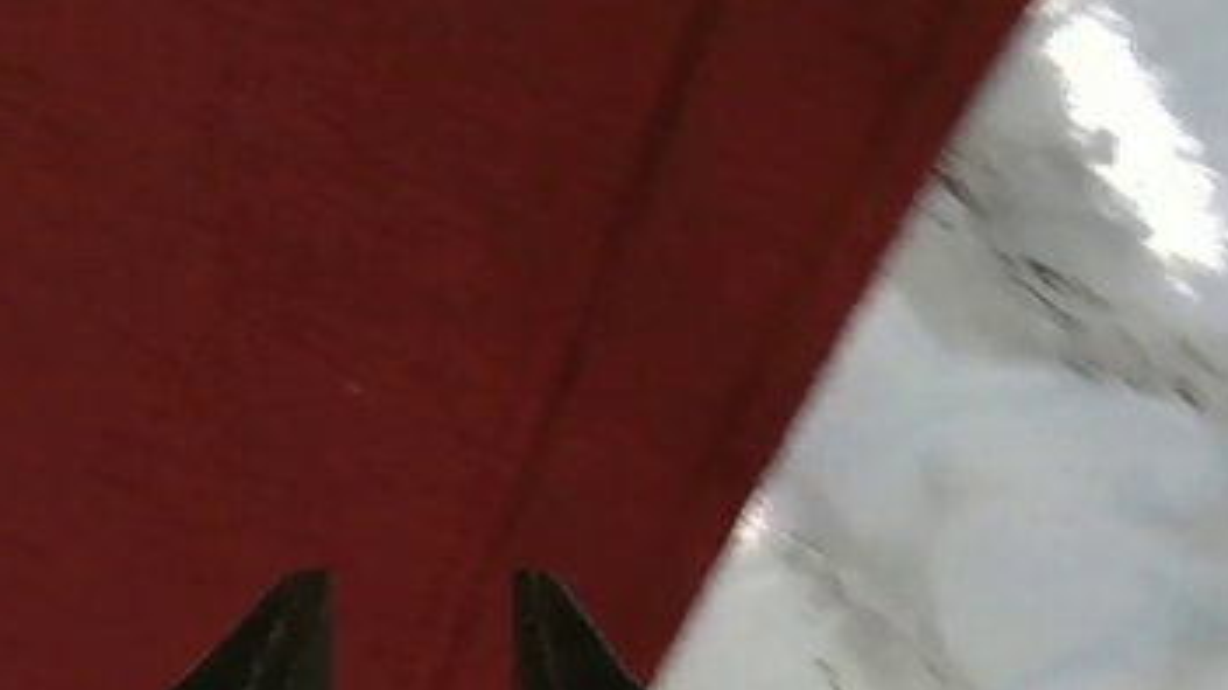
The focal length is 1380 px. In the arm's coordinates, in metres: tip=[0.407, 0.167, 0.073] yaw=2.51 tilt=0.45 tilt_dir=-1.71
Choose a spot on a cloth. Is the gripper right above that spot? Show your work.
Cloth: at (57, 110)
Going straight down, the gripper lands at: (515, 389)
Error right in the picture: about -0.064 m
Error up in the picture: about 0.037 m
Picture right, in the arm's axes = (cos(yaw), sin(yaw)) = (cos(2.51), sin(2.51)) = (-0.807, 0.590)
Picture up, in the arm's axes = (-sin(yaw), cos(yaw)) = (-0.590, -0.807)
Move = error right * picture right + error up * picture up = -0.064 * (-0.807, 0.590) + 0.037 * (-0.590, -0.807) = (0.030, -0.068) m
New position = tip + move = (0.407, 0.167) + (0.030, -0.068) = (0.437, 0.099) m
Distance to move = sqrt(0.030^2 + (-0.068)^2) = 0.074 m
Lined up (within 0.02 m)? 0.074 >= 0.02, so no
